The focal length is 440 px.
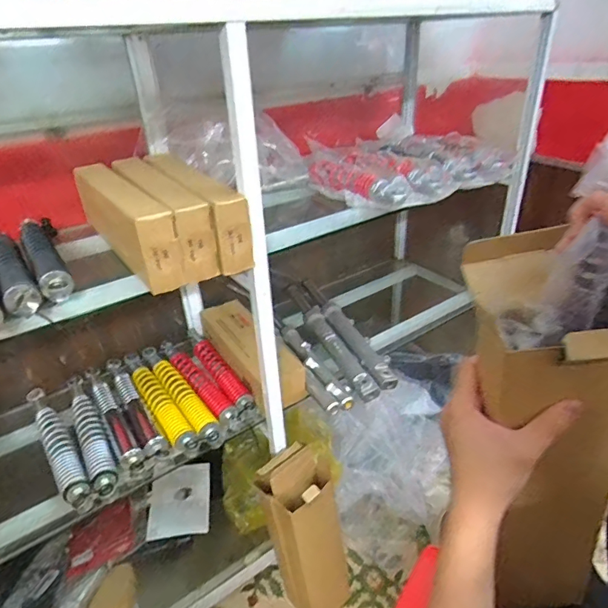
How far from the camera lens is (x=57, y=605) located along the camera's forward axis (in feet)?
2.889

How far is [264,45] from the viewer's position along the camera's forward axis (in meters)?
1.070

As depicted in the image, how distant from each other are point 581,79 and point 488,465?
1358 millimetres

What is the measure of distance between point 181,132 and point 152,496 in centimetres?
87.4

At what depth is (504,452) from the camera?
0.351 m

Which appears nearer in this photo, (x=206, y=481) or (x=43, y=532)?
(x=43, y=532)

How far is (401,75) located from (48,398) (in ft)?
3.967

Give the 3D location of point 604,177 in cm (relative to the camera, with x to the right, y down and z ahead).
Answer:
(19.1, -8.0, 28.1)

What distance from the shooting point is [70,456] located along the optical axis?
31.05 inches

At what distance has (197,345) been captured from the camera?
1074mm

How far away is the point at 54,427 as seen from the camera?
84.4 centimetres

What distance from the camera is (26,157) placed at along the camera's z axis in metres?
0.846

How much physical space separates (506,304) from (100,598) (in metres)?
1.013

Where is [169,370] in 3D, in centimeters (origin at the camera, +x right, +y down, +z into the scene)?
(-30.1, 14.8, 98.8)

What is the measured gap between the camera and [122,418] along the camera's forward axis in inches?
34.40

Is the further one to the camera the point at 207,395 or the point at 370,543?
the point at 370,543

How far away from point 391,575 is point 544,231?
1021 mm

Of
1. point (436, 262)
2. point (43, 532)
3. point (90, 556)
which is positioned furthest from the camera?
point (436, 262)

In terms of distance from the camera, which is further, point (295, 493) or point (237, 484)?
point (237, 484)

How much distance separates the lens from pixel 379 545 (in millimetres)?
1129

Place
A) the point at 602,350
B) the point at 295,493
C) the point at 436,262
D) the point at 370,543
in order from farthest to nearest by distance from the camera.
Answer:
1. the point at 436,262
2. the point at 370,543
3. the point at 295,493
4. the point at 602,350

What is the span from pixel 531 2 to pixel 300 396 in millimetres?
837

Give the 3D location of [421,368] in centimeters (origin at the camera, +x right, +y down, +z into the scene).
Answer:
(34.4, 18.8, 129.3)
